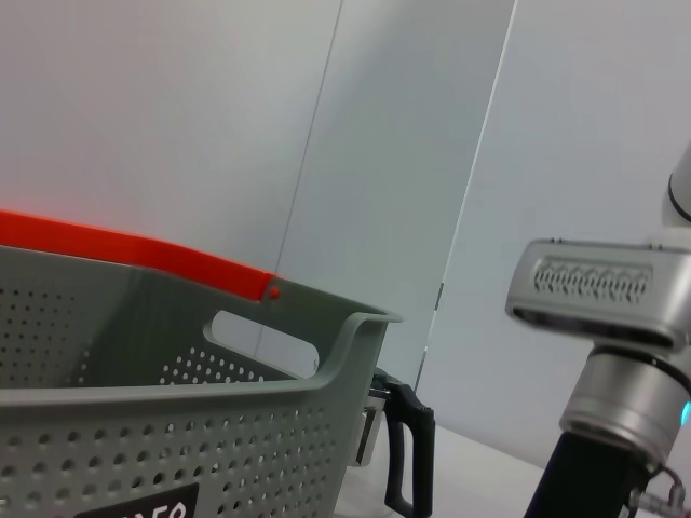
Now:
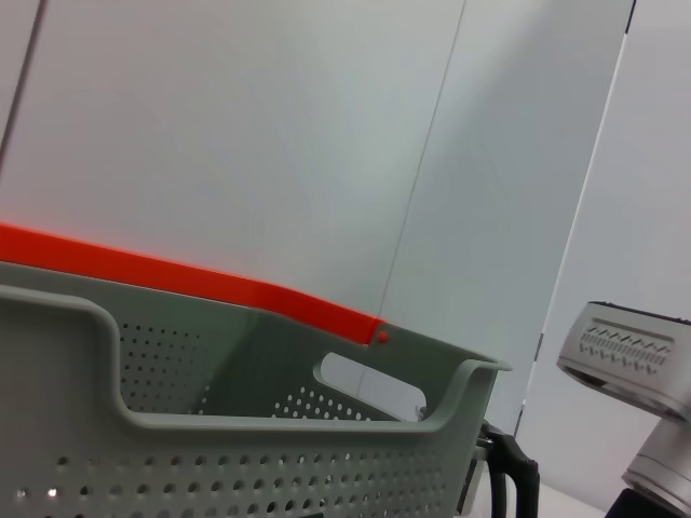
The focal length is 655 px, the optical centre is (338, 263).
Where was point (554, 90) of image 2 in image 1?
[451, 38]
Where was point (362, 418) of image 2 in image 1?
[254, 377]
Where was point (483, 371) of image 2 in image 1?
[371, 324]
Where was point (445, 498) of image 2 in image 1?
[335, 454]
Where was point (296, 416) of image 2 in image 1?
[185, 378]
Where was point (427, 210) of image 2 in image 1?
[324, 161]
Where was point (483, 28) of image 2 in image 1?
out of view
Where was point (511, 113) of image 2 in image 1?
[408, 61]
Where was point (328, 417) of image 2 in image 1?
[220, 377]
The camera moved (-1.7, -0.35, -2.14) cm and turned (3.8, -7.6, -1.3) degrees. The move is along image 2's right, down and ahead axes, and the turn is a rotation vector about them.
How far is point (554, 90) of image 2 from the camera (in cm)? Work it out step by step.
In image 1: (451, 38)
Lens distortion: small
Without the rotation = (451, 38) rotated by (-3.8, 7.6, 1.3) degrees = (545, 83)
Parallax in x = 545 - 554 = -9 px, too small to triangulate
Depth by eye ≈ 84.7 cm
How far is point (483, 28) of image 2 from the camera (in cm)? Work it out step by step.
In image 1: out of view, so can't triangulate
Depth by eye ≈ 71.8 cm
